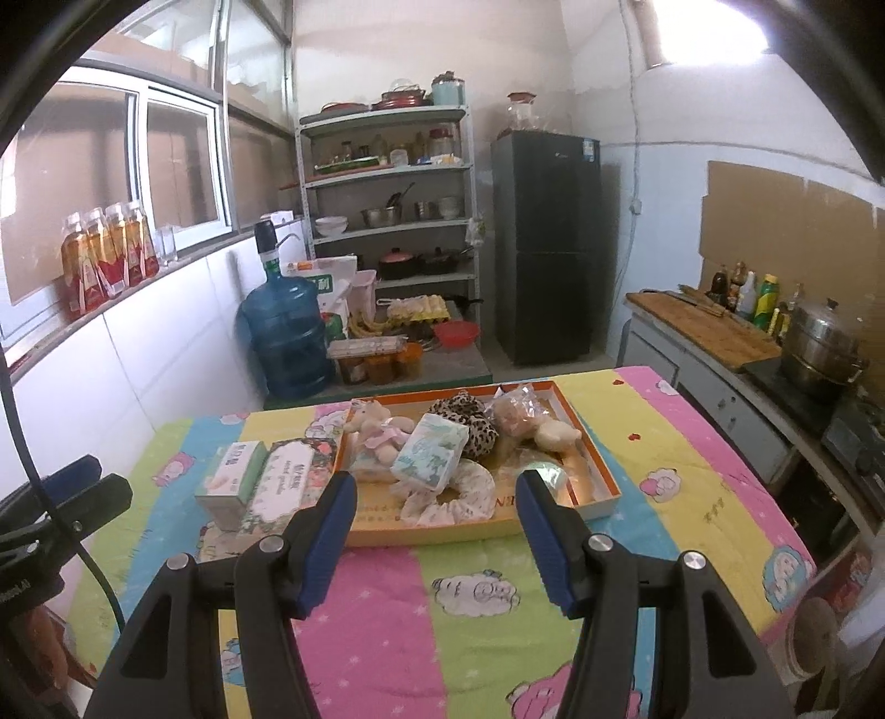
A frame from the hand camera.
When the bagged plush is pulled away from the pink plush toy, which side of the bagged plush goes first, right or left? Right.
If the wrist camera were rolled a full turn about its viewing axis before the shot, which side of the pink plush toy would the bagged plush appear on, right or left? Right.
